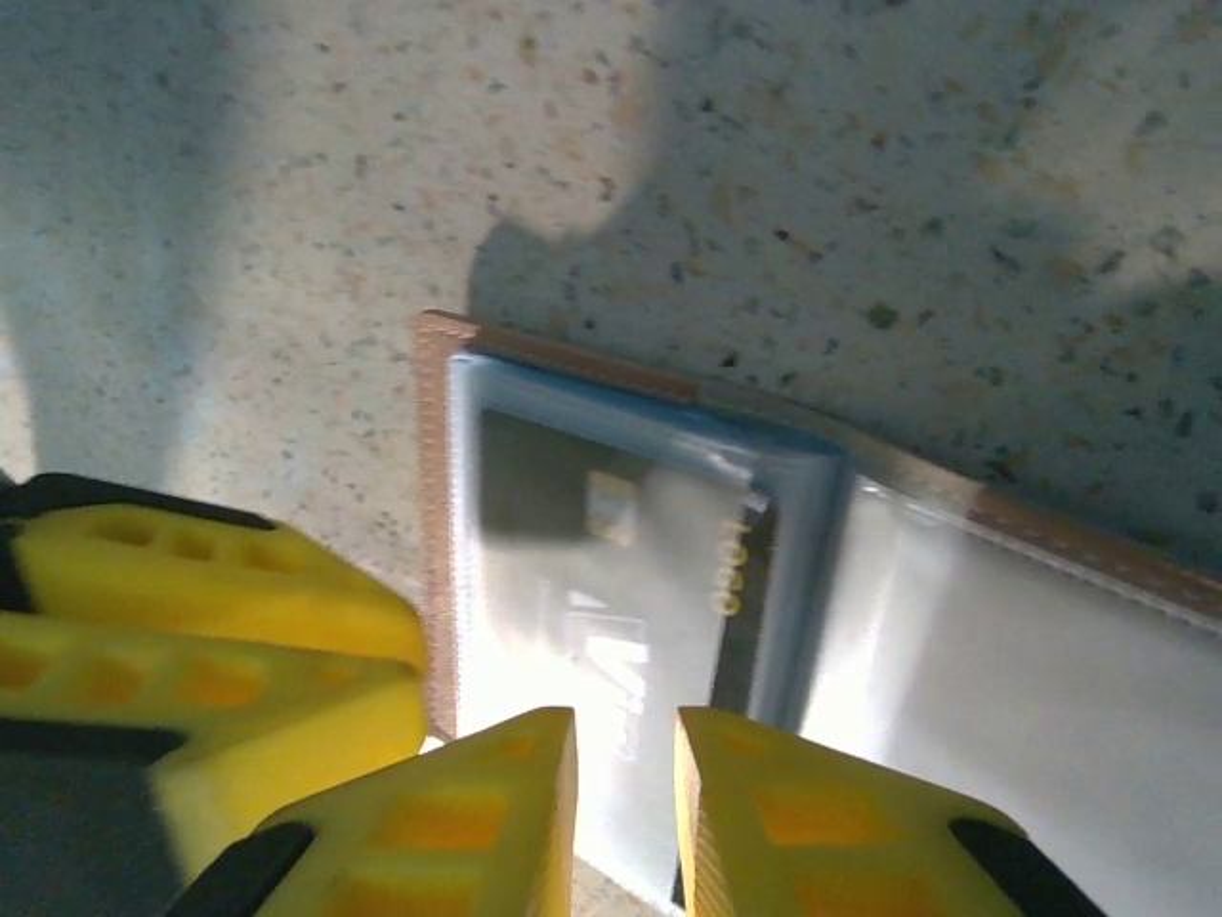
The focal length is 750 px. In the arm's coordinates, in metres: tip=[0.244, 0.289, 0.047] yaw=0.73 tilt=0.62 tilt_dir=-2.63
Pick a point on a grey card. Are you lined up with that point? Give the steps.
Grey card: at (611, 574)
Going straight down, the gripper lands at: (715, 655)
Gap right in the picture: about -0.019 m
Gap up in the picture: about 0.009 m
Picture right, in the arm's axes = (cos(yaw), sin(yaw)) = (cos(0.73), sin(0.73)) = (0.745, 0.667)
Picture up, in the arm's axes = (-sin(yaw), cos(yaw)) = (-0.667, 0.745)
Move = gap right * picture right + gap up * picture up = -0.019 * (0.745, 0.667) + 0.009 * (-0.667, 0.745) = (-0.020, -0.006) m
Target = tip + move = (0.244, 0.289) + (-0.020, -0.006) = (0.224, 0.283) m
Distance to move = sqrt((-0.020)^2 + (-0.006)^2) = 0.021 m
Lined up (within 0.02 m)? 0.021 >= 0.02, so no
